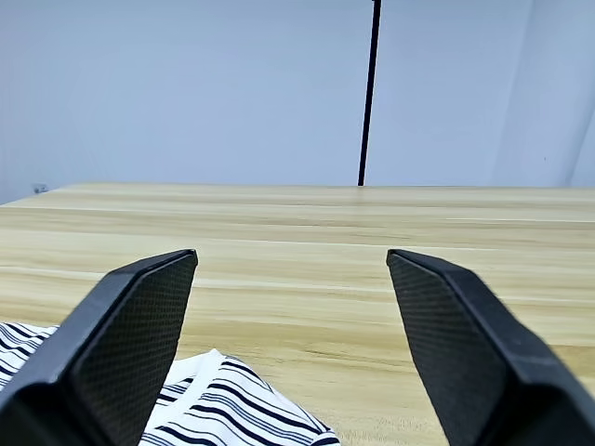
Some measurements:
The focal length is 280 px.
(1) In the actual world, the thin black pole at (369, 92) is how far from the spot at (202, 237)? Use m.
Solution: about 0.727 m
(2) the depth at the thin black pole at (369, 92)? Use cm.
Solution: about 89.7 cm
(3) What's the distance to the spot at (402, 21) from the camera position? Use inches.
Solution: about 33.3 in
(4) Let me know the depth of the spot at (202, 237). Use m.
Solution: about 0.501 m
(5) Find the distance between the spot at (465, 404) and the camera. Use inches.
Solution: about 2.4 in
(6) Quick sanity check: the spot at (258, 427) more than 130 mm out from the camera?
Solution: yes
